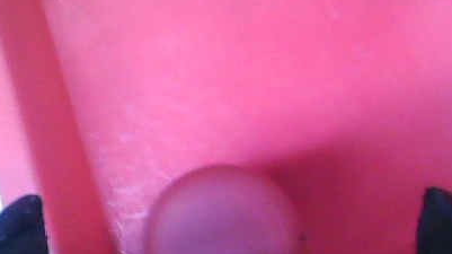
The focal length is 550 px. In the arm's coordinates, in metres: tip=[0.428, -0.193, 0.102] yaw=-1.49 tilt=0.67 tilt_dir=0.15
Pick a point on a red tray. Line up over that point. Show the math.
Red tray: pixel (343, 10)
Where the gripper would land: (251, 240)
Gap right in the picture ≈ 0.036 m
Gap up in the picture ≈ 0.087 m
Picture right, in the arm's axes = (cos(yaw), sin(yaw)) = (cos(-1.49), sin(-1.49)) = (0.081, -0.997)
Picture up, in the arm's axes = (-sin(yaw), cos(yaw)) = (0.997, 0.081)
Move = gap right * picture right + gap up * picture up = 0.036 * (0.081, -0.997) + 0.087 * (0.997, 0.081) = (0.090, -0.029) m
Goal = tip + move = (0.428, -0.193) + (0.090, -0.029) = (0.518, -0.222) m
Distance to move = sqrt(0.090^2 + (-0.029)^2) = 0.095 m
Lined up to begin with (within 0.02 m)? 0.095 >= 0.02, so no
